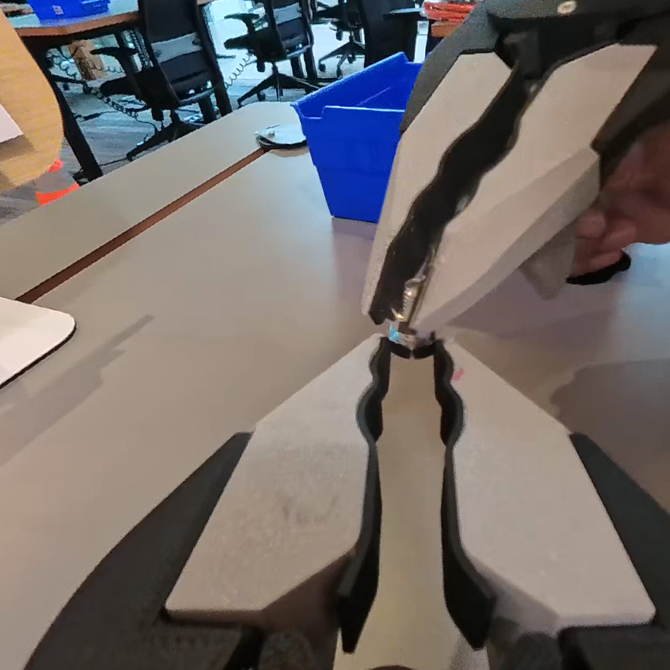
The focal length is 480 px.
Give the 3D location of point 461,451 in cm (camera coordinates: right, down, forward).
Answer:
(2.4, 2.2, 8.6)

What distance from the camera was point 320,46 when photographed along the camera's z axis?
5071 mm

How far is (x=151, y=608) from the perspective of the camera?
66mm

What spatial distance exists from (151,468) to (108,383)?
0.308ft

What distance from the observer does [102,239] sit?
54.1 centimetres

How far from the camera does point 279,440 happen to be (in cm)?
9.5

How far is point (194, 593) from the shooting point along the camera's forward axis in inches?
2.62

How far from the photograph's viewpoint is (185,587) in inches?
2.66

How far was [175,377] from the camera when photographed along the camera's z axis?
0.338 metres

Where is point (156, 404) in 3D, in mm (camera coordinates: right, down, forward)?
(-107, 47, 320)

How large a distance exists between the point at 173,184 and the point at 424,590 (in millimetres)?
581

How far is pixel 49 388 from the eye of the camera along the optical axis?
1.159 feet

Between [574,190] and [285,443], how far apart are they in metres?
0.097

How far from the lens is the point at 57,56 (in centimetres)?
507.1

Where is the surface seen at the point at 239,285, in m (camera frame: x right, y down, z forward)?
(-0.073, -0.037, 0.423)
